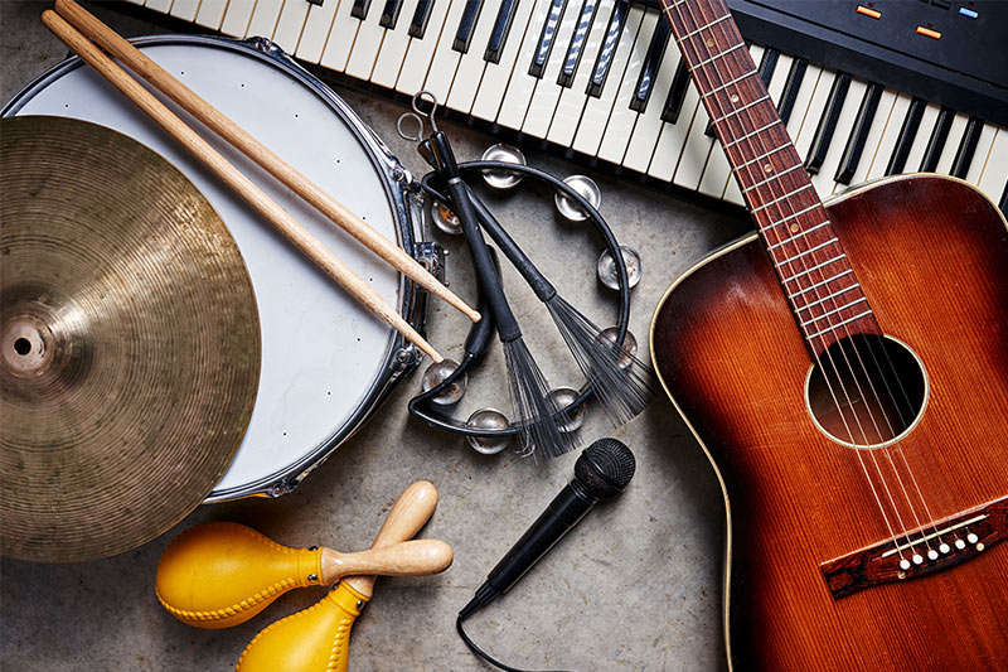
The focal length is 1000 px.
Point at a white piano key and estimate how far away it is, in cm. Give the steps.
Pixel: (626, 95)
Edges: (609, 160), (652, 11)
Span in the image = √((652 − 609)² + (160 − 11)²) = 155 px
Physical span ≈ 12.4 cm
Depth = focal length × physical span / span in the image = 1000 × 12.4 / 155 = 80.0 cm
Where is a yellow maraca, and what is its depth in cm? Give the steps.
Pixel: (267, 571)
Edges: (156, 581), (449, 551)
Span in the image = √((449 − 156)² + (581 − 551)²) = 295 px
Physical span ≈ 23.9 cm
Depth = focal length × physical span / span in the image = 1000 × 23.9 / 295 = 81.0 cm
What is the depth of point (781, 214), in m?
0.748
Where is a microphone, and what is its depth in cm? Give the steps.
Pixel: (561, 516)
Edges: (461, 619), (625, 445)
Span in the image = √((625 − 461)² + (619 − 445)²) = 239 px
Physical span ≈ 19.8 cm
Depth = focal length × physical span / span in the image = 1000 × 19.8 / 239 = 82.8 cm
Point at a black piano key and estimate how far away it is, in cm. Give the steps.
Pixel: (858, 134)
Edges: (841, 183), (876, 85)
Span in the image = √((876 − 841)² + (183 − 85)²) = 104 px
Physical span ≈ 8.2 cm
Depth = focal length × physical span / span in the image = 1000 × 8.2 / 104 = 78.8 cm
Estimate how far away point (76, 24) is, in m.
0.768
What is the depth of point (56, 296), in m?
0.674
